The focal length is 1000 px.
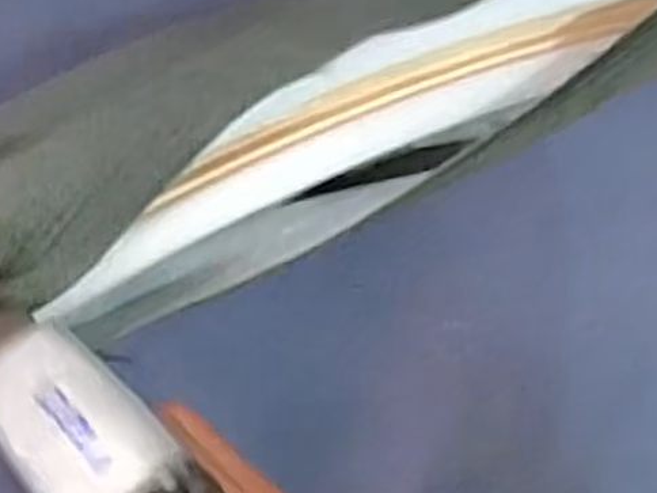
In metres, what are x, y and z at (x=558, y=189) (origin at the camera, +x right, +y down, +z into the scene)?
(0.133, -0.032, 0.654)

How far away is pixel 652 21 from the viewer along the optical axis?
16.97 inches

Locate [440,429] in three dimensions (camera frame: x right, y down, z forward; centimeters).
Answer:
(6.4, 11.2, 62.0)

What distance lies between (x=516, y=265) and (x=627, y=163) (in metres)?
0.10

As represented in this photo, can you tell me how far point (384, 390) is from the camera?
23.89 inches

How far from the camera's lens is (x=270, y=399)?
0.60 metres

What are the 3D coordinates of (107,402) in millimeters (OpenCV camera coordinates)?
(-63, 45, 278)

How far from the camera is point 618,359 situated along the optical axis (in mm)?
673

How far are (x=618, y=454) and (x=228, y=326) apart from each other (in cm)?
26.9

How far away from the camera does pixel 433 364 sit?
0.61 m

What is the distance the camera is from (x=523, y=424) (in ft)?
2.12

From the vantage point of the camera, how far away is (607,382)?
2.205 ft

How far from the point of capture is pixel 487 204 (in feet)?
2.05

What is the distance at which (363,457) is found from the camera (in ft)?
1.99
